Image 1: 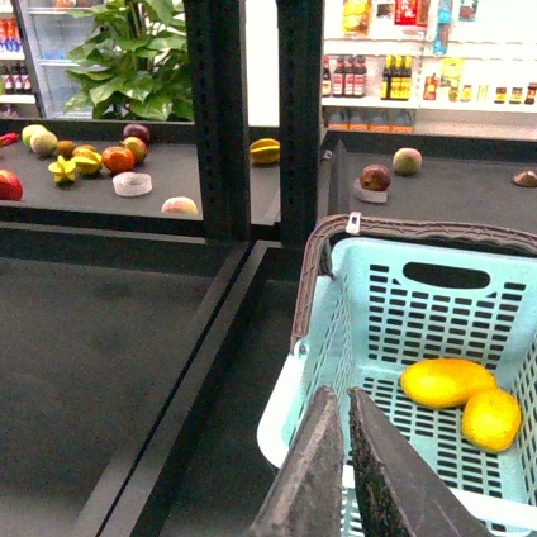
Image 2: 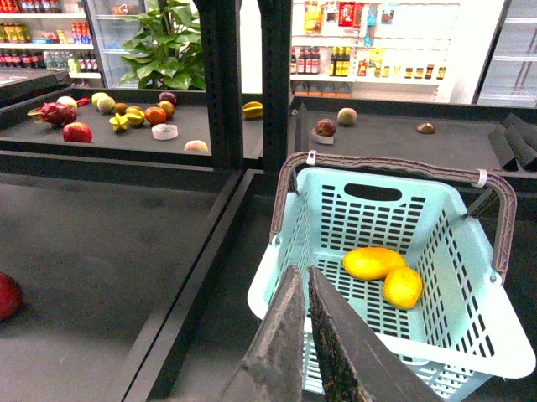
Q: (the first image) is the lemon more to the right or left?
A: Right.
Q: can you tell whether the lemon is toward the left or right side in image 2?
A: Right.
